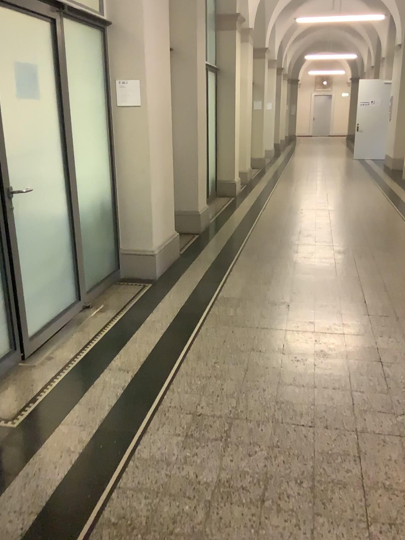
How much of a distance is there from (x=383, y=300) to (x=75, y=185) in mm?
2611

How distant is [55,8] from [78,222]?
1472 millimetres

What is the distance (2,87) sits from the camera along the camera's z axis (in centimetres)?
305

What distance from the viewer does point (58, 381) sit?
311 cm

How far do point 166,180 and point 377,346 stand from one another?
8.18ft

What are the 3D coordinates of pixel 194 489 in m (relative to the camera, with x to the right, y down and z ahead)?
(-0.03, 0.90, 2.19)

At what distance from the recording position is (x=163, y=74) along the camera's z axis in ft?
15.2

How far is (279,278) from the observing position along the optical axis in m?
4.92

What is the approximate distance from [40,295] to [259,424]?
174 cm

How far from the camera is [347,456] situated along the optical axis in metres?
2.38

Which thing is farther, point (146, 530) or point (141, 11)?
point (141, 11)

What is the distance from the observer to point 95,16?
427cm

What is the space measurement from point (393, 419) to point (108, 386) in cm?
154

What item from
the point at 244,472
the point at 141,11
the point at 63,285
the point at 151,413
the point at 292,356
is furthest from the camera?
the point at 141,11

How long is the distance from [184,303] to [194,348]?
0.85 meters

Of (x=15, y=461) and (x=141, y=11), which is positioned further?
(x=141, y=11)

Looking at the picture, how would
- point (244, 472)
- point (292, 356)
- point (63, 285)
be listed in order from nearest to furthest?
point (244, 472) → point (292, 356) → point (63, 285)

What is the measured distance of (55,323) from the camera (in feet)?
12.4

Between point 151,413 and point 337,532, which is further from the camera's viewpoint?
point 151,413

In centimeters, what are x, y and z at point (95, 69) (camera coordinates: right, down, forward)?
(-90, -169, 457)

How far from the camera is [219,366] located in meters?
3.28

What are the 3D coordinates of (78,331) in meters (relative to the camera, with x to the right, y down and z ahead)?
(-0.89, 0.44, 3.85)

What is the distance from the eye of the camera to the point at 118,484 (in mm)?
2230
